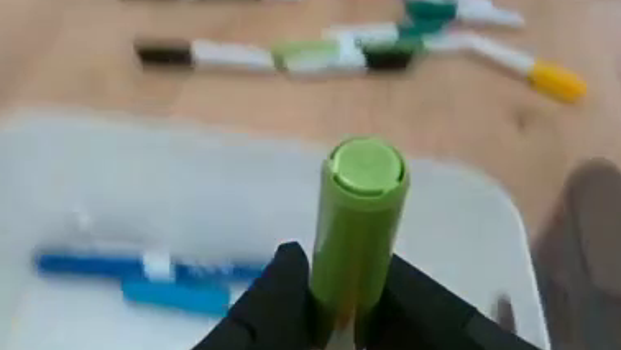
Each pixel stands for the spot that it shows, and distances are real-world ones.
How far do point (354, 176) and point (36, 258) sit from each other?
0.656 ft

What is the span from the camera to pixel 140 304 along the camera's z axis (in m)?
0.22

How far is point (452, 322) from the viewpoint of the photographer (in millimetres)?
72

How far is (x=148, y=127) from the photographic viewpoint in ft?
0.62

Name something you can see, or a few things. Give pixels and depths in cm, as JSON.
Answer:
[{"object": "barrel", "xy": [342, 317], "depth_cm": 8.6}, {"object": "green marker", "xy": [360, 225], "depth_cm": 7.4}]

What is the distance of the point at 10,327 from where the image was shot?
21.1cm

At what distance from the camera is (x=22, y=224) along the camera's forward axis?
20.6cm

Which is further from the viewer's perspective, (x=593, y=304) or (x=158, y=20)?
(x=158, y=20)

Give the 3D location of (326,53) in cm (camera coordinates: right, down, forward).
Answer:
(0.9, -7.9, 34.8)

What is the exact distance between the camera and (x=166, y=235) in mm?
238

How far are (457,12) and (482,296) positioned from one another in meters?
0.26

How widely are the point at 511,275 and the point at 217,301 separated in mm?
117

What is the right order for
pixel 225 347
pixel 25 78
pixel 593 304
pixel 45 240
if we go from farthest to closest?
pixel 25 78 → pixel 593 304 → pixel 45 240 → pixel 225 347

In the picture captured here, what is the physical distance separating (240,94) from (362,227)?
0.26 m

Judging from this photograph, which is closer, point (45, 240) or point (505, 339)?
point (505, 339)

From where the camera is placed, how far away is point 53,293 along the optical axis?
0.22 m

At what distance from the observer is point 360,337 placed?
0.299ft

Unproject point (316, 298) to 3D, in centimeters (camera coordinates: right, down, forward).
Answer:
(0.1, 2.0, 8.5)
